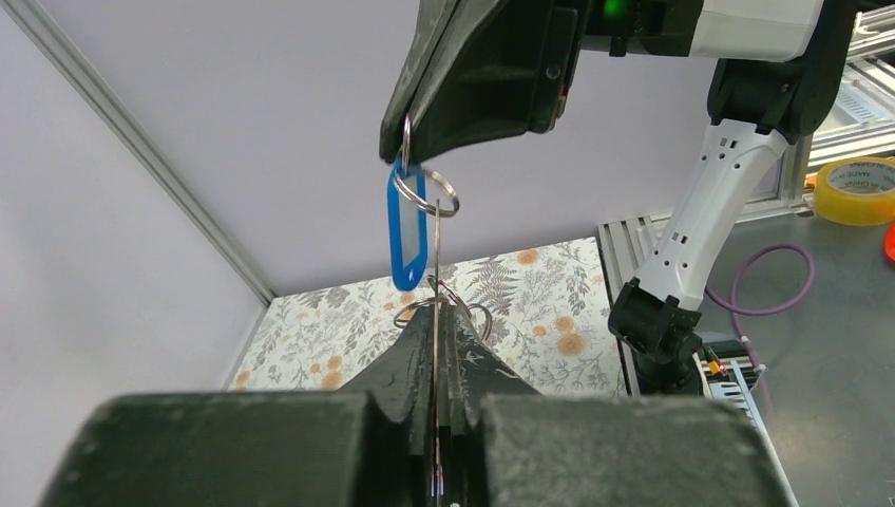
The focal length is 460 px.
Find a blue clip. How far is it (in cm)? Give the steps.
Position in the image: (408, 240)
Endpoints: (389, 224), (426, 222)
Apparent size = √((426 - 389)² + (224 - 222)²) = 37 px
Actual size ≈ 1.3 cm
Depth = focal length · actual size / apparent size = 460 · 1.3 / 37 = 16.2 cm
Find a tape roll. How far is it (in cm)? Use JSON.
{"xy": [856, 180], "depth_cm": 65.6}
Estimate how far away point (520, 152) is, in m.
0.747
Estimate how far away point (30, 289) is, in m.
0.610
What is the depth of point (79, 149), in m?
0.705
